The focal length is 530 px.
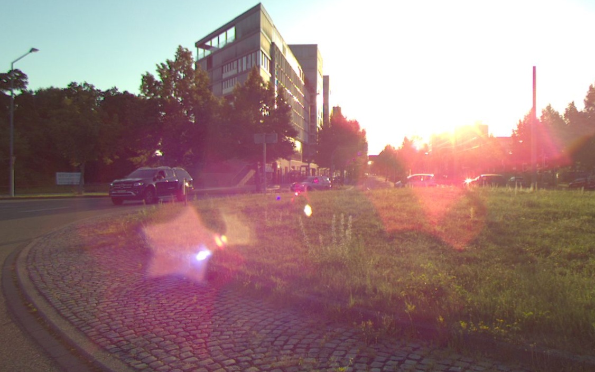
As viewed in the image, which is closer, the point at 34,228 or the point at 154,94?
the point at 34,228

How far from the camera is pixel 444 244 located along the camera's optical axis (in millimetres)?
8592

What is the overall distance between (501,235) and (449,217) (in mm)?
3349

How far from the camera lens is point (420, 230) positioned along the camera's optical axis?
10.1 metres

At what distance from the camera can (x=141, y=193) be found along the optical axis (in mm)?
25894

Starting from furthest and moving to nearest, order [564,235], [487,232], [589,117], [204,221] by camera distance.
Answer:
[589,117] > [204,221] > [487,232] > [564,235]

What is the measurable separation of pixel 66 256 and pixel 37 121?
2940 inches

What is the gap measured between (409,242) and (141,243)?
4.65 meters

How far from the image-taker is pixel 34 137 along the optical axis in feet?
219

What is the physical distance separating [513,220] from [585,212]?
2.22m

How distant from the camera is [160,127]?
4702 centimetres

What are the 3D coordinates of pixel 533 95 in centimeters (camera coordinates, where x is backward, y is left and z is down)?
(-3536, -1637, -605)

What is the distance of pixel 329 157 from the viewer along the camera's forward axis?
78.5 meters

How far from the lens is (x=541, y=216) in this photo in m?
11.9

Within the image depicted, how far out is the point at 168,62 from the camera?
51.5m

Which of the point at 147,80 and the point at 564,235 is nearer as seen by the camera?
the point at 564,235

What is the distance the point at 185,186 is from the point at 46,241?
23.9ft

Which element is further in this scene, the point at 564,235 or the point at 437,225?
the point at 437,225

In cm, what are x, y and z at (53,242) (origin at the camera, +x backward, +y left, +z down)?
(-1130, 502, 111)

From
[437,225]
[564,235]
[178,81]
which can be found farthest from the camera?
[178,81]

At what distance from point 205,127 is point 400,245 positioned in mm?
39561

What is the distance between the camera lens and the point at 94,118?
43436 millimetres

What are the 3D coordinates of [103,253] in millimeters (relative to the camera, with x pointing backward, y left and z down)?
(-9287, 3294, 1105)
